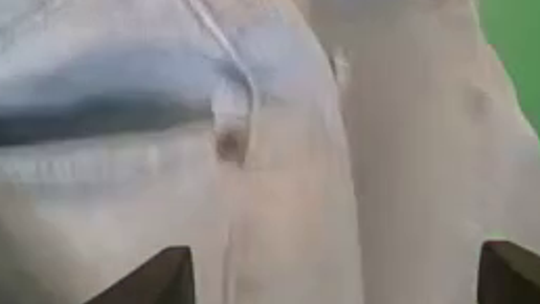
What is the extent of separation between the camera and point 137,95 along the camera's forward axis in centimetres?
20.8

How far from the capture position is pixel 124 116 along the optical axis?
8.30 inches

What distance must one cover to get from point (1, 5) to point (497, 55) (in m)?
0.205

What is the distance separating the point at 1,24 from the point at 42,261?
0.071 m

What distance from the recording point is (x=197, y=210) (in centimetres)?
20.1

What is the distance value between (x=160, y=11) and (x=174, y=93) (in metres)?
0.025

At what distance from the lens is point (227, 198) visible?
20.2 centimetres

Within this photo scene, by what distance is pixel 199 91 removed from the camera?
20.8cm

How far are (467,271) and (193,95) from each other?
0.369 feet

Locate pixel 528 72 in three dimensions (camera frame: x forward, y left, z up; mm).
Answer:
(288, -110, 34)

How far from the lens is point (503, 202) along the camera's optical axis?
0.247 metres

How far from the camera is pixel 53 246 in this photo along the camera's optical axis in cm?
20.6

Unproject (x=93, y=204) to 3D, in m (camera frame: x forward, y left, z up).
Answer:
(0.205, 0.054, -0.016)

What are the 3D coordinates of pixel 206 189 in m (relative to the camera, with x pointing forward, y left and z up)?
(0.202, 0.019, -0.011)

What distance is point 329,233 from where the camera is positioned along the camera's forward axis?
0.208m

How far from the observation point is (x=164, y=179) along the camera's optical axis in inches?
7.99

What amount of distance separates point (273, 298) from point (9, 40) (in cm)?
10.7

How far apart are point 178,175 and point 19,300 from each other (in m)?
0.061
